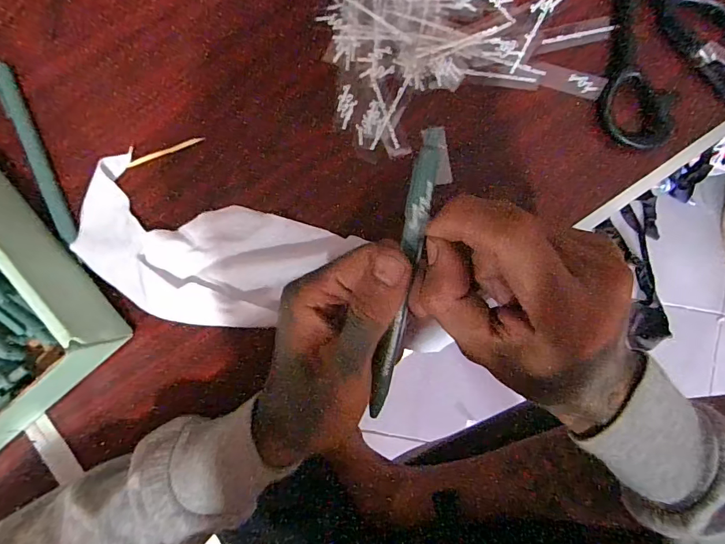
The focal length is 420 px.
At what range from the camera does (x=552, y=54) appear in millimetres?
274

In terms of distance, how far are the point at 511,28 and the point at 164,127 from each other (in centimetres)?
24.4

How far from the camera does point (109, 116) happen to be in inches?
12.04

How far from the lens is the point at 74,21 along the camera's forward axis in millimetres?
304

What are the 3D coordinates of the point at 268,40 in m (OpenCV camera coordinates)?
(-0.063, -0.158, 0.298)

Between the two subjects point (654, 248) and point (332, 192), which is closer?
point (332, 192)

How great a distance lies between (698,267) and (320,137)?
0.949 meters

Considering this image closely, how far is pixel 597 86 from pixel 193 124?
275mm

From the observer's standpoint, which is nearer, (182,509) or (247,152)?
(182,509)

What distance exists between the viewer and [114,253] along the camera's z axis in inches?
11.74

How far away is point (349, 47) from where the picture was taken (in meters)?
0.290

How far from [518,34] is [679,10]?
10.7cm

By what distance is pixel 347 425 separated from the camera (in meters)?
0.225

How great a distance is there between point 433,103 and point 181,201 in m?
0.182

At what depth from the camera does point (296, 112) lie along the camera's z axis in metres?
0.297

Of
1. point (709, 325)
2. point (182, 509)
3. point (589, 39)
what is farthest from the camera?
point (709, 325)

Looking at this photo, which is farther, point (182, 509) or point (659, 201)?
point (659, 201)

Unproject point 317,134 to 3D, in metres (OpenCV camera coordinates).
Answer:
(-0.029, -0.094, 0.294)

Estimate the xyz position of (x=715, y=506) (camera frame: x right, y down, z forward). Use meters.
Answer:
(0.161, 0.107, 0.178)

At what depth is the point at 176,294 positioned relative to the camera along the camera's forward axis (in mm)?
292

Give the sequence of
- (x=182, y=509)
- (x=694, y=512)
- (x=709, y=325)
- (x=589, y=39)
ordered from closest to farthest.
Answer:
(x=694, y=512) < (x=182, y=509) < (x=589, y=39) < (x=709, y=325)

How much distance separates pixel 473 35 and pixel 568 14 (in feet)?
0.217

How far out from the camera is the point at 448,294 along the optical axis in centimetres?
18.6
